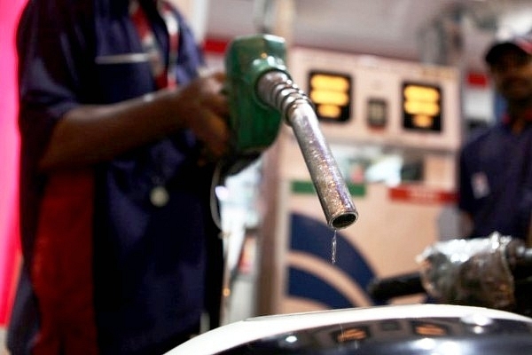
**How much is the distance from the metal nozzle spout near (309, 146) to the price display screen near (331, 95) in cm? A rough figure will do. Format: JSON**
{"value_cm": 243}

**Tell me which of the metal nozzle spout near (309, 146) and the price display screen near (331, 95) sits nearer to the lens. Format: JSON**
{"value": "metal nozzle spout"}

**How far back from the lens is the spot at (432, 82) in cm? A rough figure will do. Format: JSON**
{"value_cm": 362}

**Estimate the real-world distance between the spot at (213, 197) and the spot at (222, 286). Give it in cm. A rough figure will do. Format: JSON**
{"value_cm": 15}

**How far is the spot at (213, 197) from me, looking through this camera in cm? A rough figure will do. Format: JSON**
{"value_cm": 154}

**How far back from the lens is the spot at (184, 44) in cm? A rough figure will do. Format: JSON**
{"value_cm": 169}

**Give me the depth of the spot at (222, 286). Give it in cm. A rough figure will do. Format: JSON**
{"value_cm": 154}

